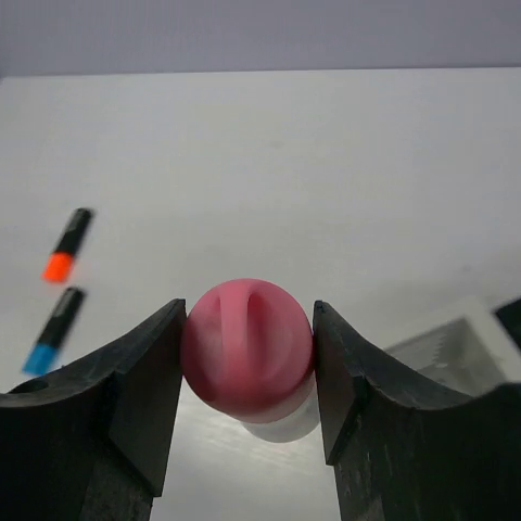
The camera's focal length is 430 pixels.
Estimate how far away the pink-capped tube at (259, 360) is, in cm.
12.4
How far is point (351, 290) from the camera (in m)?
0.429
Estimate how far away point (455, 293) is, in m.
0.404
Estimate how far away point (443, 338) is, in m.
0.282
